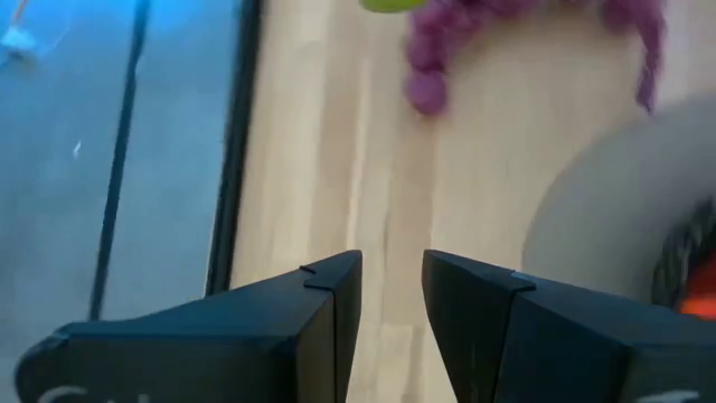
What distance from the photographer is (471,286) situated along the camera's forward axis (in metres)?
0.078

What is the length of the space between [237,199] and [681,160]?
0.475m

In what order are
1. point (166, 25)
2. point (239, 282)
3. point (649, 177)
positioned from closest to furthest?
point (649, 177)
point (239, 282)
point (166, 25)

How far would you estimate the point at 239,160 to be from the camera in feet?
1.529

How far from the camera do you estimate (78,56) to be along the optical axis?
25.52 inches

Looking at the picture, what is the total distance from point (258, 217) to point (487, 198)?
10.63 inches

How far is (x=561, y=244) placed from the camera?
34.9cm

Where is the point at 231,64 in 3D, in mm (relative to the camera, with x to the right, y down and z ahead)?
(-189, -206, 525)

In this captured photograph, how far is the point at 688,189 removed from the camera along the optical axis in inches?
12.83

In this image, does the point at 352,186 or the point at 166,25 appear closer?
the point at 352,186

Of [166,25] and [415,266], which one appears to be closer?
[415,266]

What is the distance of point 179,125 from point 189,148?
0.045 meters

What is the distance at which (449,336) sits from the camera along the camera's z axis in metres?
0.090

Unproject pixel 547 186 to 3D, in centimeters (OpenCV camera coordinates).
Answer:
(18.8, -2.0, 36.2)

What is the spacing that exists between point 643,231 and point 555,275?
0.287ft

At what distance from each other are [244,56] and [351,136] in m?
0.197

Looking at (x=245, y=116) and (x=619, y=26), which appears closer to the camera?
(x=619, y=26)

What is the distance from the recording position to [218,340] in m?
0.038

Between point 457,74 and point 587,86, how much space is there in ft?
0.439

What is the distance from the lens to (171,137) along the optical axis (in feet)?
1.771

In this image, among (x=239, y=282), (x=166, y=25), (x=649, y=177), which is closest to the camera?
(x=649, y=177)

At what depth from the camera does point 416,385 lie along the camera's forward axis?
363mm

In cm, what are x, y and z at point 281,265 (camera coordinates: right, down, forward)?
(-9.5, 7.1, 43.0)
